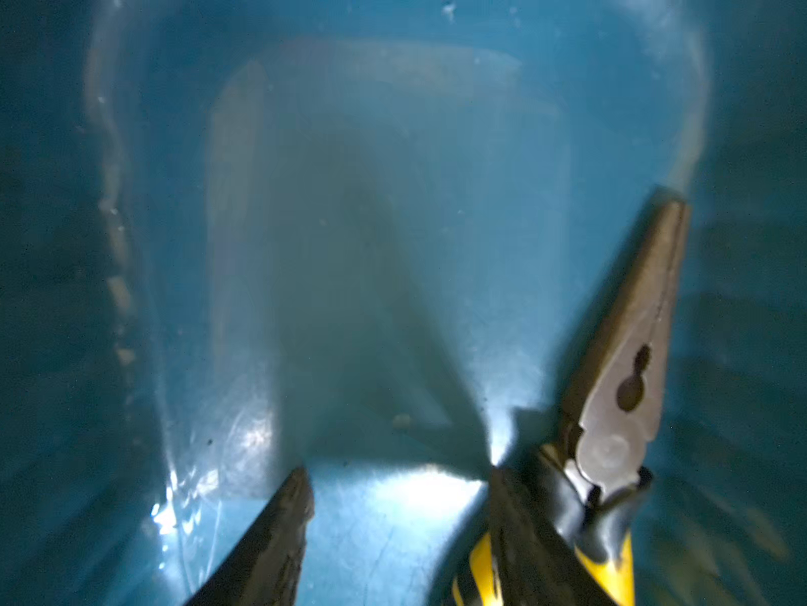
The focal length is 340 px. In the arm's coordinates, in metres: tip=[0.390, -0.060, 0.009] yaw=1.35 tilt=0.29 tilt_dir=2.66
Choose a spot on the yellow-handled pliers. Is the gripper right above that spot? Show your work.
Yellow-handled pliers: at (579, 501)
Going straight down, the gripper lands at: (394, 470)
Error right in the picture ≈ 0.054 m
Error up in the picture ≈ -0.009 m
Picture right, in the arm's axes = (cos(yaw), sin(yaw)) = (cos(1.35), sin(1.35)) = (0.219, 0.976)
Picture up, in the arm's axes = (-sin(yaw), cos(yaw)) = (-0.976, 0.219)
Move = error right · picture right + error up · picture up = 0.054 · (0.219, 0.976) + (-0.009) · (-0.976, 0.219) = (0.021, 0.051) m
Goal = tip + move = (0.390, -0.060) + (0.021, 0.051) = (0.411, -0.009) m
Length of the move = √(0.021² + 0.051²) = 0.055 m
Lined up (within 0.02 m)? 0.055 ≥ 0.02, so no
